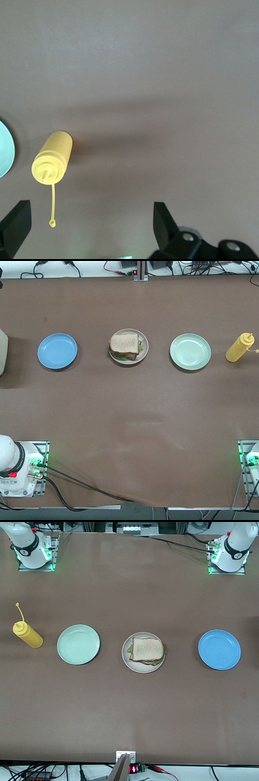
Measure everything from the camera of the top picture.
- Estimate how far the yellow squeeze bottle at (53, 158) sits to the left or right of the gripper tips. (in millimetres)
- 88 mm left
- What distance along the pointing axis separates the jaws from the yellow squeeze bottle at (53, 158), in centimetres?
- 22.4 cm
